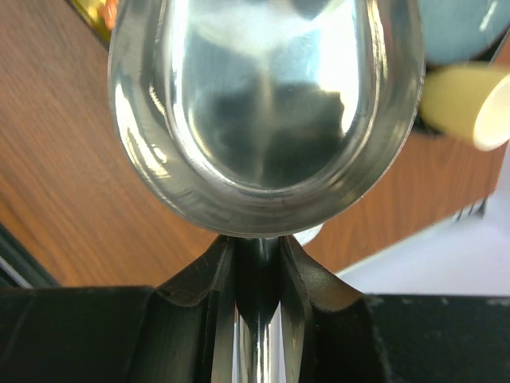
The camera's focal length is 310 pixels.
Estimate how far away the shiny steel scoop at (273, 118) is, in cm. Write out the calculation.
Real size ≈ 10.9 cm
Opposite edges: (114, 118), (412, 118)
Apparent size = 412 − 114 = 298 px
Distance from the camera = focal length × real size ÷ apparent size = 310 × 10.9 ÷ 298 = 11.3 cm
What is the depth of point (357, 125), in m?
0.12
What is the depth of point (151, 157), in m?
0.12
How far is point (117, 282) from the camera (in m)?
0.39
